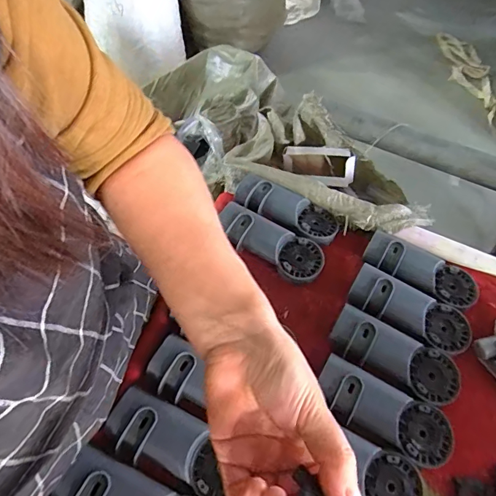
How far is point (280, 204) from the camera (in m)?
0.621
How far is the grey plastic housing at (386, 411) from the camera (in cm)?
48.3
